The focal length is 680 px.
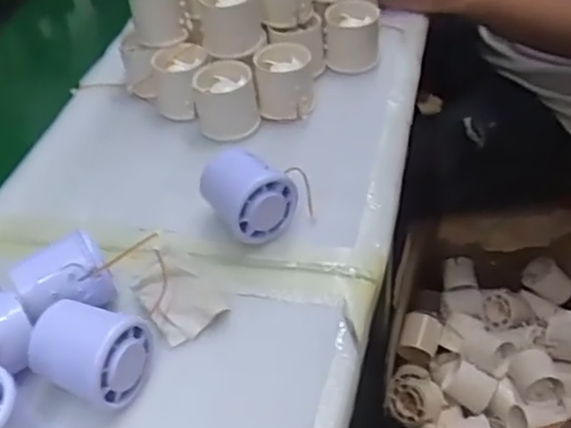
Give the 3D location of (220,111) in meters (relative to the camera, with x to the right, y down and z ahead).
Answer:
(-0.060, -0.095, 0.631)

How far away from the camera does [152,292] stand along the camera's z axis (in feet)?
1.544

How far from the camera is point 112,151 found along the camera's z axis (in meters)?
0.601

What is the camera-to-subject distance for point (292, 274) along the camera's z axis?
1.612 feet

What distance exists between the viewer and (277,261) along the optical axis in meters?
0.501

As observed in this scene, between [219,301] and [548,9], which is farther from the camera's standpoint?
[548,9]

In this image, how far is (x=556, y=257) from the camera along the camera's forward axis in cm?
103.8

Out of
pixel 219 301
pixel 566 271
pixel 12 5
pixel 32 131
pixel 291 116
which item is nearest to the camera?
pixel 219 301

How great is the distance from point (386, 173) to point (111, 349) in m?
0.285

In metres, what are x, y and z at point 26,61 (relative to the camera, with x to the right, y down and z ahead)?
(-0.580, -0.340, 1.491)

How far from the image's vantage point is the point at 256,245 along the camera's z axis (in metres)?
0.507

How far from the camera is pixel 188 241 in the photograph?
52.3 centimetres

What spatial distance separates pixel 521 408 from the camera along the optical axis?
0.885m

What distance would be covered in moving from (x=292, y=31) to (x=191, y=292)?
0.305m

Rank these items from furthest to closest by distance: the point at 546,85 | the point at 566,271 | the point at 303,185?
the point at 566,271
the point at 546,85
the point at 303,185

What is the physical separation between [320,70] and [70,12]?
34.98 inches

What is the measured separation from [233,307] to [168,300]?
45 mm

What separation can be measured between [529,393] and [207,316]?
23.93 inches

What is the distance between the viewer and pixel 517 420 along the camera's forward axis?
34.88 inches

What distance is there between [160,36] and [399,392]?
548mm

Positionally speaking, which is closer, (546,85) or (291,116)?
(291,116)

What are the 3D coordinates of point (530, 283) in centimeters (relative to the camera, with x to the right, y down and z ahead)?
(37.0, 10.4, 106.3)
